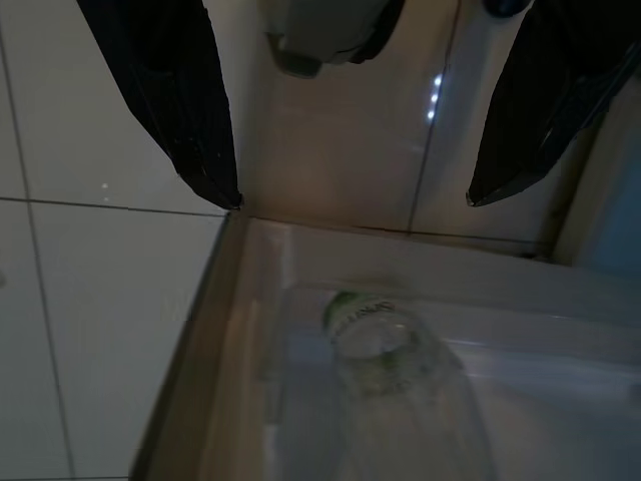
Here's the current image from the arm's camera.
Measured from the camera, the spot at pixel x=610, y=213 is 575 millimeters away.
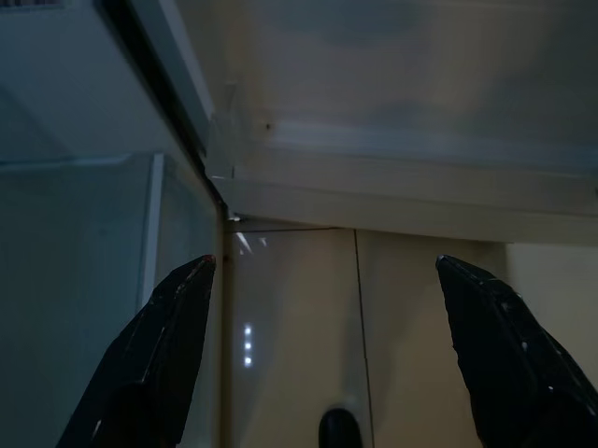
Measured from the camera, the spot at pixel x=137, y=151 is 438 millimeters away.
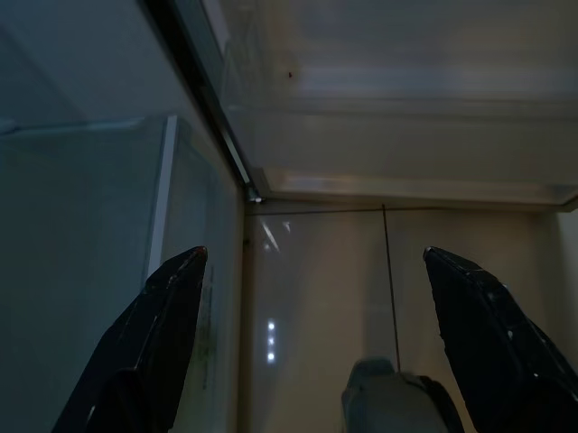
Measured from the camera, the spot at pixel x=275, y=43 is 333 millimeters away.
